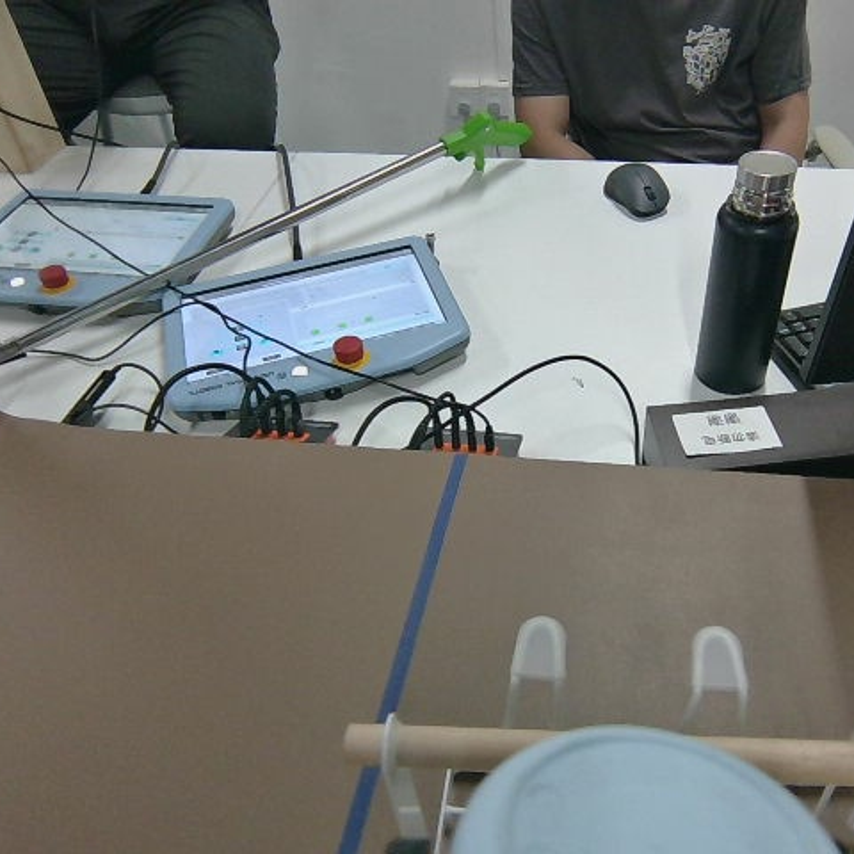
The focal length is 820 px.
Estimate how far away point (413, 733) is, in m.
0.276
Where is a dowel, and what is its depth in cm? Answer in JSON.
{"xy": [792, 760], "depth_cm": 26.7}
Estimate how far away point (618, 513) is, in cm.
56.9
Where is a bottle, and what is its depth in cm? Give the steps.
Pixel: (757, 223)
Opposite edges: (710, 263), (785, 279)
Apparent size = √((785 - 710)² + (279 - 263)²) = 77 px
Real size ≈ 6.6 cm
Depth = focal length · real size / apparent size = 820 · 6.6 / 77 = 70.3 cm
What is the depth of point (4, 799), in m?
0.435
